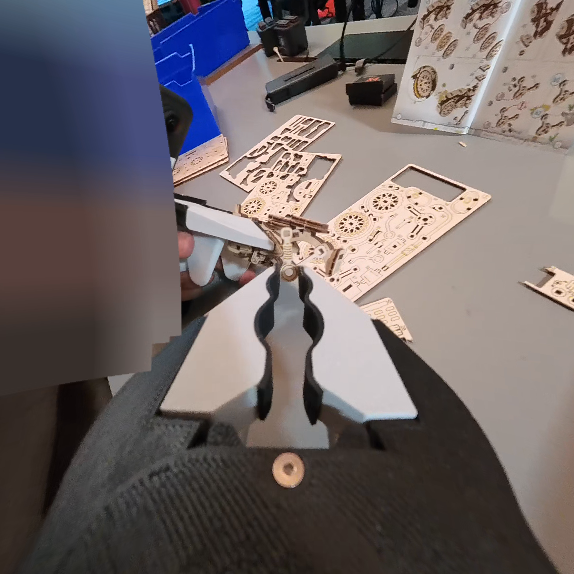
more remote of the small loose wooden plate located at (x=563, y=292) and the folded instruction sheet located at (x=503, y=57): the folded instruction sheet
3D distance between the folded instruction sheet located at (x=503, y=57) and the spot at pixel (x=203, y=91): 398 millimetres
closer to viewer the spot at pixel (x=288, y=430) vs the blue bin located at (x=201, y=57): the spot at pixel (x=288, y=430)
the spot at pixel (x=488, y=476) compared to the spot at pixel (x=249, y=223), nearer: the spot at pixel (x=488, y=476)
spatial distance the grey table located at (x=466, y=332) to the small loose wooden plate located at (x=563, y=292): 63 millimetres
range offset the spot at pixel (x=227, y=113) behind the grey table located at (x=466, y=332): 371 millimetres
